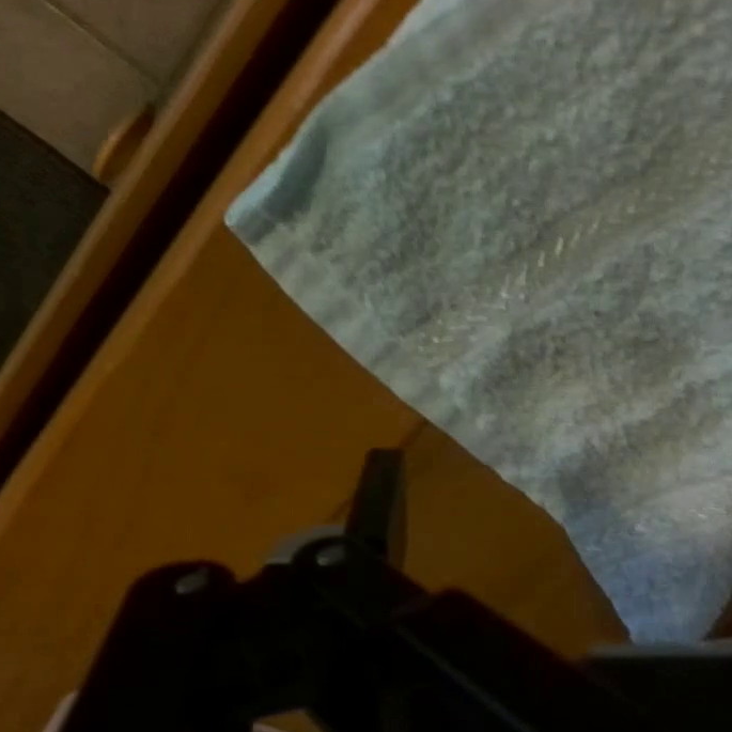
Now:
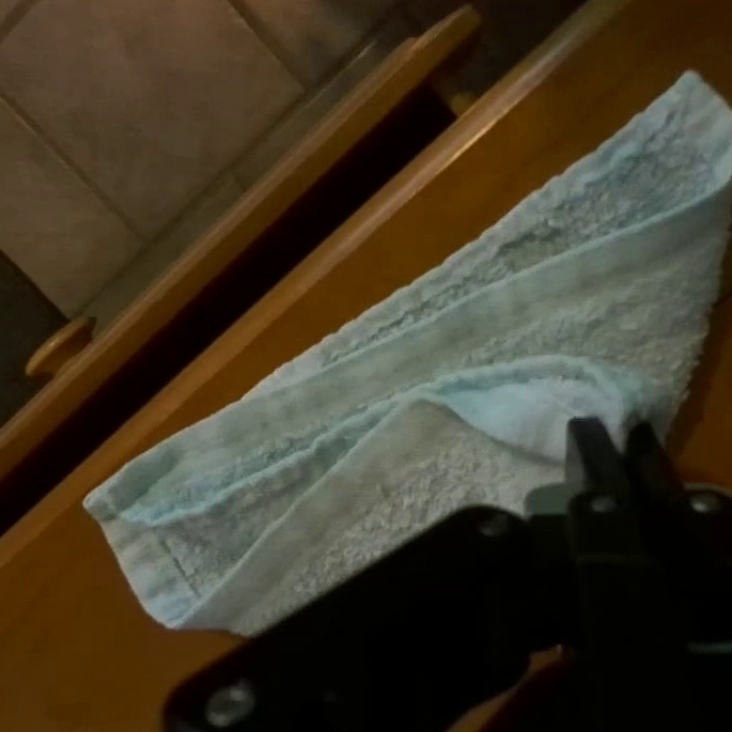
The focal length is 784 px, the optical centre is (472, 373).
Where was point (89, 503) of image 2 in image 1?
[232, 219]
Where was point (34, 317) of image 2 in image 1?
[67, 187]
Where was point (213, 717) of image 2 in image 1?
on the gripper
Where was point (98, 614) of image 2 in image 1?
[264, 364]
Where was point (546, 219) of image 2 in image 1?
out of view
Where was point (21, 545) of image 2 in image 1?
[163, 295]
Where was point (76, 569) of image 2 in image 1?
[230, 313]
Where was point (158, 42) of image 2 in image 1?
out of view
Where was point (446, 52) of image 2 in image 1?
out of view
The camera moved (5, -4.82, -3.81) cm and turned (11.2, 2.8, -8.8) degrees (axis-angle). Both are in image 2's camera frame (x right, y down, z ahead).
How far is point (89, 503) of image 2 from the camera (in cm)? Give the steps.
In image 1: (232, 219)
Lens distortion: small
Corrected for the turn = (232, 219) rotated by (-11.2, -2.8, 8.8) degrees = (210, 335)
Parallax in y = 335 - 503 = -168 px
Pixels from centre = 335 - 373 = -38 px
Depth = (focal length * move down - pixels from centre * move ahead) / parallax = (784 * (-4.82) - (-38) * (-3.81)) / (-168) = (-3778.88 - 144.78) / (-168) = -3923.66 / (-168) = 23.4 cm
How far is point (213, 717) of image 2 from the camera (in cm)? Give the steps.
In image 1: it moves with the camera, so can't triangulate
Depth by eye: about 8.3 cm
